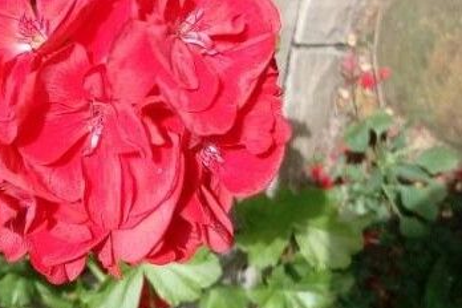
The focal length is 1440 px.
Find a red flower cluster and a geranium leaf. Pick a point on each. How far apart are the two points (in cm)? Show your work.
Red flower cluster: at (101, 85), depth ~ 39.1 cm
Geranium leaf: at (294, 299), depth ~ 62.7 cm
Offset across the image ~ 12.6 cm
Depth offset = 62.7 - 39.1 = 23.6 cm
Total distance = sqrt(offset across the image**2 + depth offset**2) = sqrt(12.6**2 + 23.6**2) = 26.8 cm
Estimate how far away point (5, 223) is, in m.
0.420
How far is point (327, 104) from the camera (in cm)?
70.7
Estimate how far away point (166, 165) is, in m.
0.397
